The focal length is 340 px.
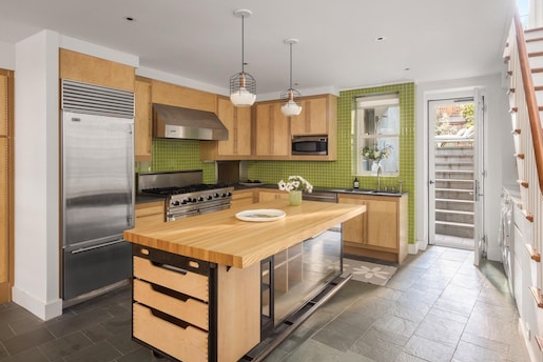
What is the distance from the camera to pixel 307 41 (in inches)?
137

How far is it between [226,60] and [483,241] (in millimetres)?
4181

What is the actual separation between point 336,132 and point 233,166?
1.93m

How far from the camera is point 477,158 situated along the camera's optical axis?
14.1ft

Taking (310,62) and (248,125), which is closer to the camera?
(310,62)

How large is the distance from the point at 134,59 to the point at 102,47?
375mm

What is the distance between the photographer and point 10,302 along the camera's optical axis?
129 inches

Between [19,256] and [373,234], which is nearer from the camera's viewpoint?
[19,256]

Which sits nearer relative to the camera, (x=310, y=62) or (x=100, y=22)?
(x=100, y=22)

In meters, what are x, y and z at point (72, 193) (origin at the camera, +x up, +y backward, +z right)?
(-0.11, -3.11, -1.84)

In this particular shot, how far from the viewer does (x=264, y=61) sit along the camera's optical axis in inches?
163

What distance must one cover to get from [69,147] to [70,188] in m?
0.38

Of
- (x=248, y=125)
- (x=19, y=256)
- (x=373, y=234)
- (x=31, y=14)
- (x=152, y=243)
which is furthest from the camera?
(x=248, y=125)

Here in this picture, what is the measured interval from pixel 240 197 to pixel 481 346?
3688 millimetres

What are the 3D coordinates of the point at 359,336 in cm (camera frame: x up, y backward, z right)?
(-122, -269, 69)

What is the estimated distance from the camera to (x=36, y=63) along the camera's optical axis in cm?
307

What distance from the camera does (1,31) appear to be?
2.99 metres

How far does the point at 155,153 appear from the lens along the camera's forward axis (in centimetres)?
480

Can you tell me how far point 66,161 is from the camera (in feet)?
10.1

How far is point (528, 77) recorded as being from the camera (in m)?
2.32

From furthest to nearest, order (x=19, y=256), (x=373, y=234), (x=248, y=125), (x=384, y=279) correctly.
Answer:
(x=248, y=125) > (x=373, y=234) > (x=384, y=279) > (x=19, y=256)

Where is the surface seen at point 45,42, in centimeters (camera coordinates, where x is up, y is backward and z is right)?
(121, -297, -197)

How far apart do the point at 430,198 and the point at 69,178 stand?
195 inches
